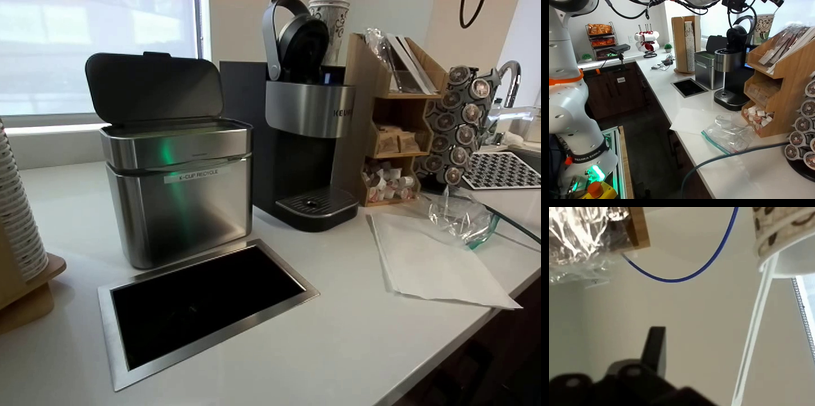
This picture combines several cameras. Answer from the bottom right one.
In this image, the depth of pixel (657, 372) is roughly 125 mm.
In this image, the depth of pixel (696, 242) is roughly 816 mm.
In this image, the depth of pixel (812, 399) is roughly 706 mm.
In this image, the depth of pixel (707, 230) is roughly 815 mm.
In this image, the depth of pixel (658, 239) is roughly 839 mm.
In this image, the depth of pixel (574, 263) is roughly 218 mm.
